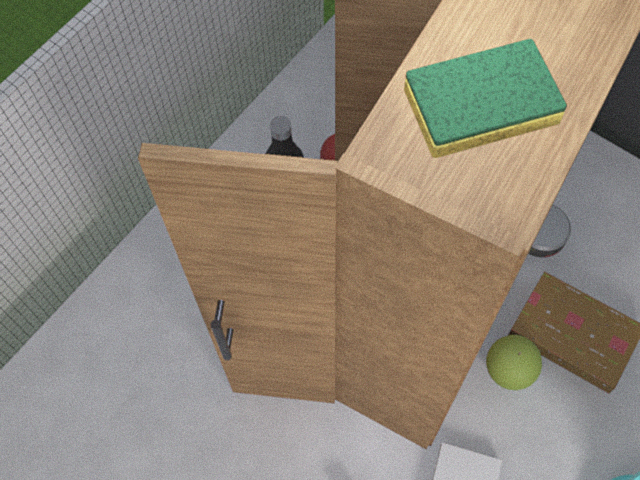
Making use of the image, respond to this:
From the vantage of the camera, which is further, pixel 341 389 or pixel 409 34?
pixel 341 389

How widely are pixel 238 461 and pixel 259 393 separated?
3.98 inches

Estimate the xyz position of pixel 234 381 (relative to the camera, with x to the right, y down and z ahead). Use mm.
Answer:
(-121, 201, 1213)

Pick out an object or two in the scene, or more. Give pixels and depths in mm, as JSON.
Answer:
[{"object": "sponge", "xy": [483, 97], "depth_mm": 643}]

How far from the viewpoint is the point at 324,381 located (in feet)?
3.801

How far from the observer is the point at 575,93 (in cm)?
67.3

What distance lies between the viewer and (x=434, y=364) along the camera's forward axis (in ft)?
2.967

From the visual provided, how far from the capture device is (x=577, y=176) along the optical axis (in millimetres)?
1420

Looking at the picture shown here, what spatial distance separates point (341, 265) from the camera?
0.806m

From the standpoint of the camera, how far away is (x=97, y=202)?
141.3cm

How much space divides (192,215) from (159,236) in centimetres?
66.7

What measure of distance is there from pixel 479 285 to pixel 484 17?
0.727 ft

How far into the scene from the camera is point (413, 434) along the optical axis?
1.197m

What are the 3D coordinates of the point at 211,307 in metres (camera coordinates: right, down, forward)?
(-0.120, 0.074, 0.942)

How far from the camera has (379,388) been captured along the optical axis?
1091 millimetres

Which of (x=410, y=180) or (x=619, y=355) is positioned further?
(x=619, y=355)

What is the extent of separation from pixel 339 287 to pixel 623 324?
0.606 m

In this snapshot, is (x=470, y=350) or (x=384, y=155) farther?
(x=470, y=350)
